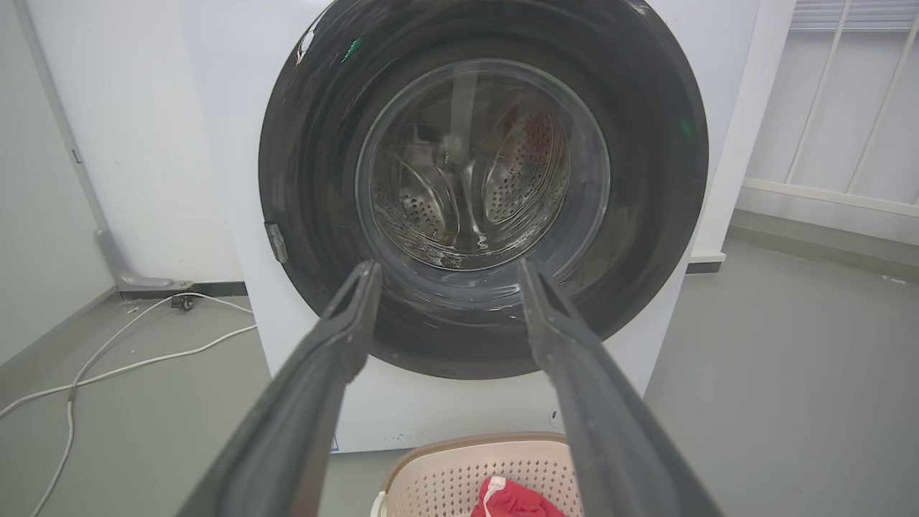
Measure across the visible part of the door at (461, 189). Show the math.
Actual size ≈ 48.5 cm
Opposite edges: (259, 189), (704, 189)
Size in pixels = 704 − 259 = 445 px
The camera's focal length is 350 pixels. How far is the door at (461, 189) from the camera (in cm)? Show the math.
Depth = focal length × actual size ÷ size in pixels = 350 × 48.5 ÷ 445 = 38.1 cm
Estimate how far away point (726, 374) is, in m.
0.801
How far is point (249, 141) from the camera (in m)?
0.374
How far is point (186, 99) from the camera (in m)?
0.847
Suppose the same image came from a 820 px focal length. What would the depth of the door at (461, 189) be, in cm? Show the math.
Depth = focal length × actual size ÷ size in pixels = 820 × 48.5 ÷ 445 = 89.4 cm
